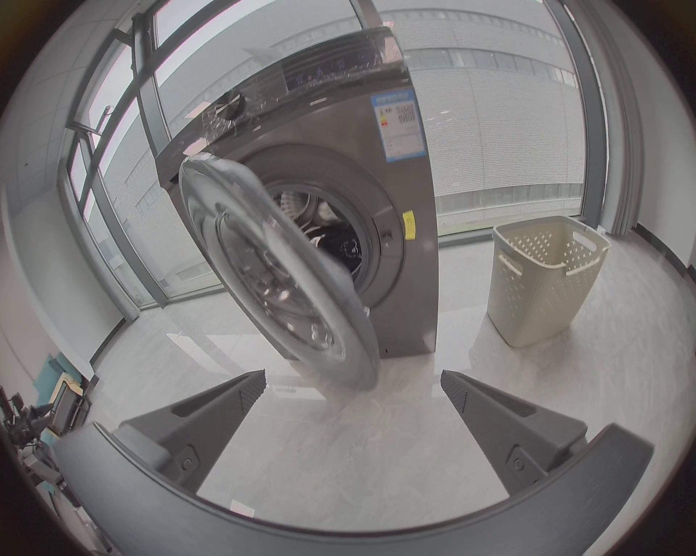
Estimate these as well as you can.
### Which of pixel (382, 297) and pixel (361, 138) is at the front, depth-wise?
Pixel (361, 138)

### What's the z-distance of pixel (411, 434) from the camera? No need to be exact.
~41 cm

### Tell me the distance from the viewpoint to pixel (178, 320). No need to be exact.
~138 cm

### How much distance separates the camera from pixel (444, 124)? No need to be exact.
~75 cm

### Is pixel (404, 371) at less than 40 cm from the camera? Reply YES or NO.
NO

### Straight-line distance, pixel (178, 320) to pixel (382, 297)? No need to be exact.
~195 cm

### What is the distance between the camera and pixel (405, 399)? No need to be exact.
~50 cm

